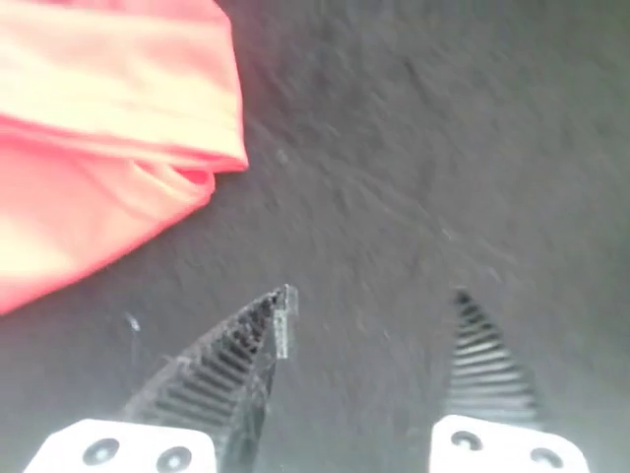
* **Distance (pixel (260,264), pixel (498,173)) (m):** 0.109
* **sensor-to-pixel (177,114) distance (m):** 0.174
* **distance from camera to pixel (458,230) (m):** 0.192
